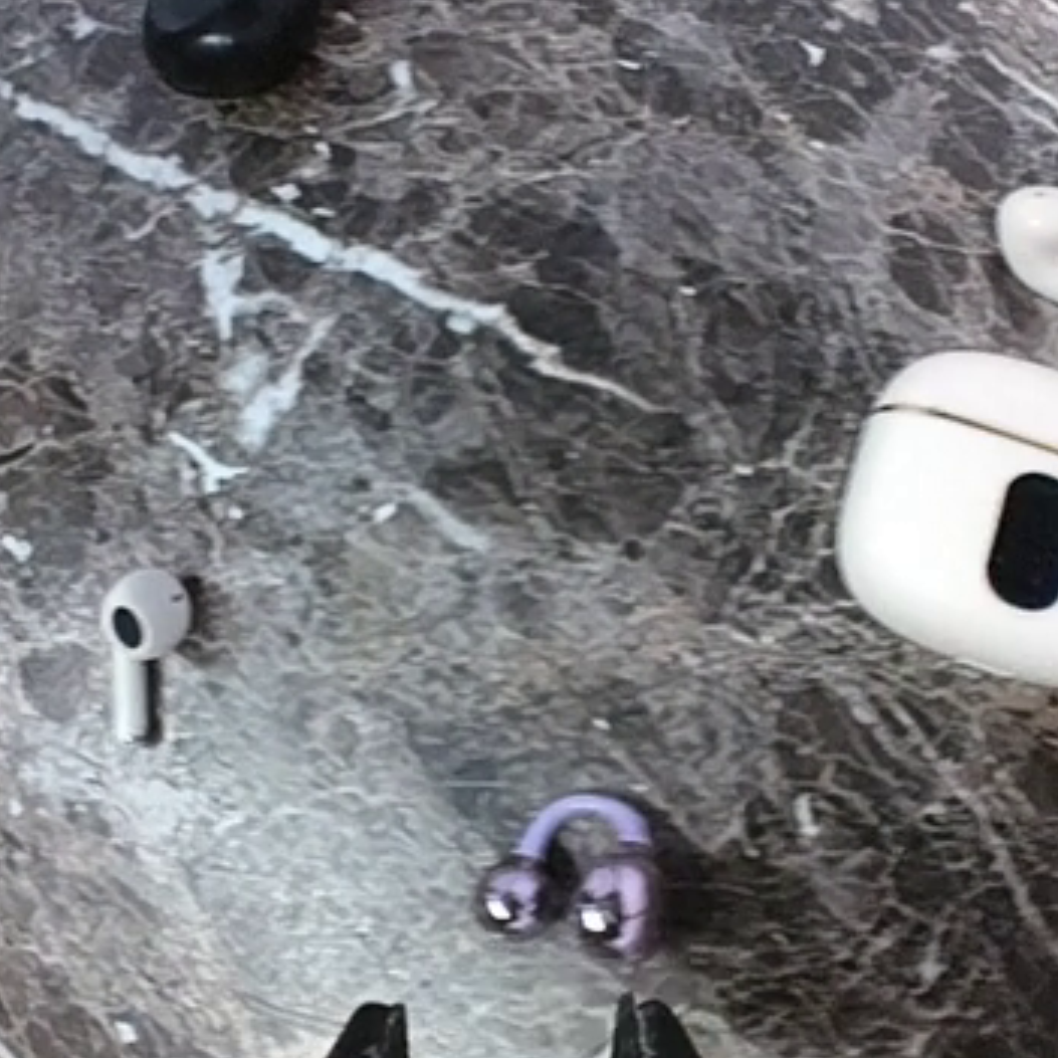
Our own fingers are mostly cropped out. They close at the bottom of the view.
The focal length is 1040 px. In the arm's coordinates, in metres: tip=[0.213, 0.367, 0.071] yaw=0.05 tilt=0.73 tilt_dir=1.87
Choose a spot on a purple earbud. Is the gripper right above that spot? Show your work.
Purple earbud: pixel (616, 899)
Spot straight below the gripper: (589, 959)
Gap right in the image ≈ 0.006 m
Gap up in the image ≈ 0.011 m
Image right, in the arm's axes = (cos(yaw), sin(yaw)) = (cos(0.05), sin(0.05)) = (0.999, 0.050)
Image up, in the arm's axes = (-sin(yaw), cos(yaw)) = (-0.050, 0.999)
Move = gap right × image right + gap up × image up = 0.006 × (0.999, 0.050) + 0.011 × (-0.050, 0.999) = (0.005, 0.011) m
Goal = tip + move = (0.213, 0.367) + (0.005, 0.011) = (0.218, 0.378) m
Distance to move = √(0.005² + 0.011²) = 0.012 m
Lined up (within 0.02 m)? 0.012 < 0.02, so yes
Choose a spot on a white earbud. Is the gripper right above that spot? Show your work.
White earbud: pixel (1047, 221)
Spot straight below the gripper: (589, 959)
Gap right in the image ≈ 0.081 m
Gap up in the image ≈ 0.112 m
Image right, in the arm's axes = (cos(yaw), sin(yaw)) = (cos(0.05), sin(0.05)) = (0.999, 0.050)
Image up, in the arm's axes = (-sin(yaw), cos(yaw)) = (-0.050, 0.999)
Move = gap right × image right + gap up × image up = 0.081 × (0.999, 0.050) + 0.112 × (-0.050, 0.999) = (0.075, 0.116) m
Goal = tip + move = (0.213, 0.367) + (0.075, 0.116) = (0.288, 0.483) m
Distance to move = √(0.075² + 0.116²) = 0.138 m
Lined up (within 0.02 m)? 0.138 ≥ 0.02, so no
